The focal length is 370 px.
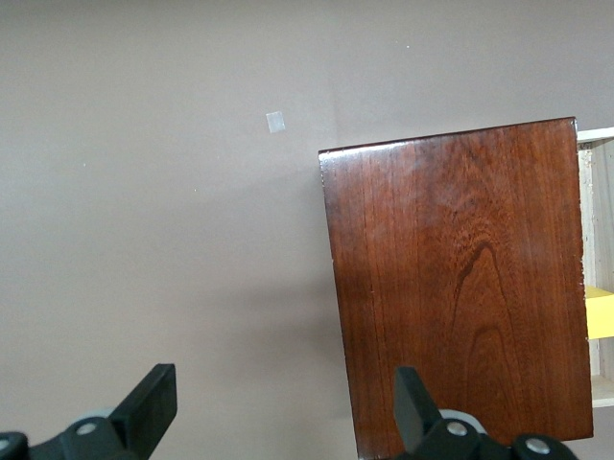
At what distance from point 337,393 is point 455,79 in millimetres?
534

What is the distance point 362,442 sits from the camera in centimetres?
40.7

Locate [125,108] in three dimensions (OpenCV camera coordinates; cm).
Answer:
(-28.9, -19.6, 57.8)

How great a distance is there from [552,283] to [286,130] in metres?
0.41

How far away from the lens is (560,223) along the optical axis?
1.220ft

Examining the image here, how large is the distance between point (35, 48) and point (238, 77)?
1.043 ft

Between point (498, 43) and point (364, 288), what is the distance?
44.2 centimetres

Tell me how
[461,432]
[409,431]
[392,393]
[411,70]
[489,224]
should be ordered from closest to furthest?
[461,432] < [409,431] < [489,224] < [392,393] < [411,70]

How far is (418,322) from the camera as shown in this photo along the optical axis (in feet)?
1.27

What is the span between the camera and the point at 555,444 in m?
0.09

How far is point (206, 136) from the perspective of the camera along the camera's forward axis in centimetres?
57.9

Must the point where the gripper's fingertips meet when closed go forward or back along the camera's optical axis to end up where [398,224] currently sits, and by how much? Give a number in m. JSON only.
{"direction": "forward", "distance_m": 0.212}

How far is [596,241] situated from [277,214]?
0.43m

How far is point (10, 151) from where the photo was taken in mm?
591

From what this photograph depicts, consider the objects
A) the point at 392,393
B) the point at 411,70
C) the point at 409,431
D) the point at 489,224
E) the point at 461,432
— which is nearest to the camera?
the point at 461,432

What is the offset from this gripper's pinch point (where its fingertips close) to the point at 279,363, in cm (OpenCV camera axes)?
(-4.0, 15.3, 45.3)

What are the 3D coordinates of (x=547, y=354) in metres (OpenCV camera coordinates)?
(0.250, 0.127, 0.388)

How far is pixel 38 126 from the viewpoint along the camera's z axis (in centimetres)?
58.5

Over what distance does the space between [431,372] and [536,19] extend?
0.53 metres

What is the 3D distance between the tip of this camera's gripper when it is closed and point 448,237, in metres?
0.27

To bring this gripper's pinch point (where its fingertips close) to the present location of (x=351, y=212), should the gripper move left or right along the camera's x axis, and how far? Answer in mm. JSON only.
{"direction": "right", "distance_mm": 52}

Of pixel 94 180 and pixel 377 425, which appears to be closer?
pixel 377 425

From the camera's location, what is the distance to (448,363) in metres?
0.39

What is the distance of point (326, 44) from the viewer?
55.8 centimetres

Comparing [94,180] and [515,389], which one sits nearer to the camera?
[515,389]

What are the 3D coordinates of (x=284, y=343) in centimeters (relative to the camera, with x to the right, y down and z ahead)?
(-4.2, 18.1, 61.3)
